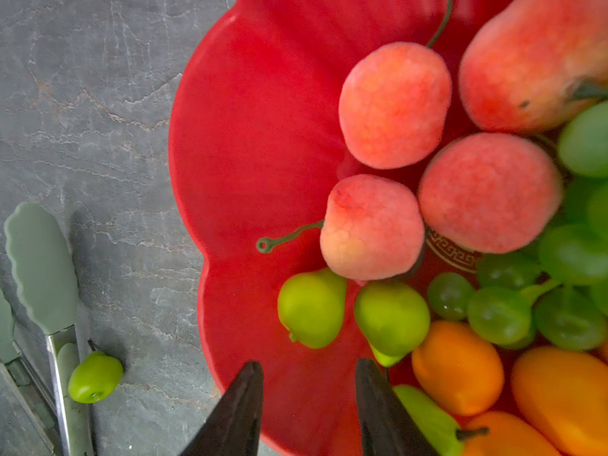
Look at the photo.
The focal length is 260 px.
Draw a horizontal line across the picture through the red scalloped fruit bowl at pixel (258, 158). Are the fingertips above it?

No.

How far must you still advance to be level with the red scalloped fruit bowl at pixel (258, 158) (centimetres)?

Roughly 5.1cm ahead of the tips.

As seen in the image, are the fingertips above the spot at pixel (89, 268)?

No.

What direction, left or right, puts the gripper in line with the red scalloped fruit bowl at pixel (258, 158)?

Left!

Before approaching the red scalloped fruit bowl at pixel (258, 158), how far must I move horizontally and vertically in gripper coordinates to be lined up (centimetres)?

The gripper should go 2.3cm to the left and 6.3cm up.

